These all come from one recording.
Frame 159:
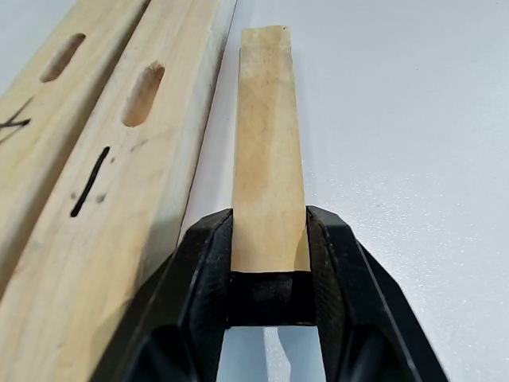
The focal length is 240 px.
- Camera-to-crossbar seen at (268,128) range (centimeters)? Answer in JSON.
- {"value_cm": 11.9}
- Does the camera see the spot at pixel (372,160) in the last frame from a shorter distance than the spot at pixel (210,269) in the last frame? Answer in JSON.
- {"value": false}
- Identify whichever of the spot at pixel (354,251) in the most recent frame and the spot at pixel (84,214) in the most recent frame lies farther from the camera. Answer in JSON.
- {"value": "spot at pixel (84,214) in the most recent frame"}
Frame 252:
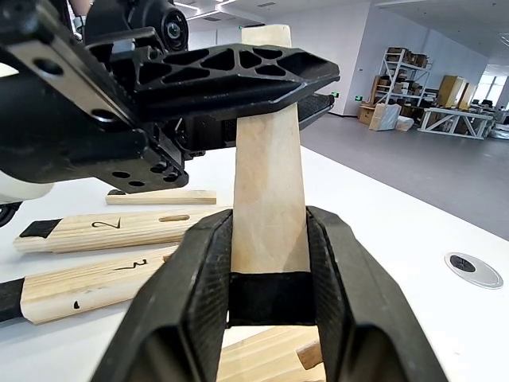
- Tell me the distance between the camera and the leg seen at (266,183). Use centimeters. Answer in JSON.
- {"value_cm": 9.9}
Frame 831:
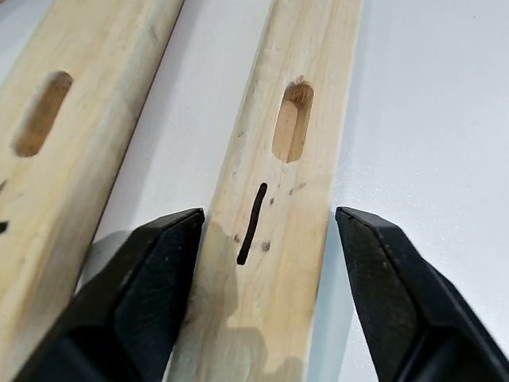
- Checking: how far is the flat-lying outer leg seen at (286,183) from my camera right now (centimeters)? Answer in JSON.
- {"value_cm": 9.2}
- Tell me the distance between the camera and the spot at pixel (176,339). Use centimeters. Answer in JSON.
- {"value_cm": 7.6}
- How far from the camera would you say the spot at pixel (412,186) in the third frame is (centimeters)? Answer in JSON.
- {"value_cm": 11.3}
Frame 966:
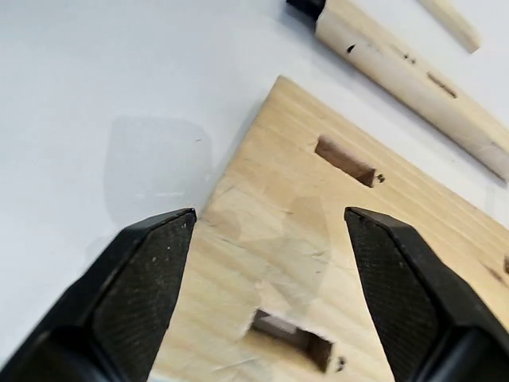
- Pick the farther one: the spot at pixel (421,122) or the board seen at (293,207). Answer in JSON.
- {"value": "spot at pixel (421,122)"}
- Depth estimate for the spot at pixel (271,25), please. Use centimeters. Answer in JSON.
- {"value_cm": 17.4}
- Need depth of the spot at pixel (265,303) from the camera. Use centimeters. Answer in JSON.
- {"value_cm": 9.7}
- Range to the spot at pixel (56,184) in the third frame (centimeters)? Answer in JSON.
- {"value_cm": 8.5}
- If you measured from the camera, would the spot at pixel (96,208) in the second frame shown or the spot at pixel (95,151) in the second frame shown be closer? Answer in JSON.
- {"value": "spot at pixel (95,151) in the second frame shown"}
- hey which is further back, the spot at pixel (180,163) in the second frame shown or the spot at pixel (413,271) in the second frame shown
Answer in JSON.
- {"value": "spot at pixel (413,271) in the second frame shown"}
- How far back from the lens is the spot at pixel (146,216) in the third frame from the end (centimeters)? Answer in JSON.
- {"value_cm": 27.7}
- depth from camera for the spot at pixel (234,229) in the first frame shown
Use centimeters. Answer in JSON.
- {"value_cm": 9.6}
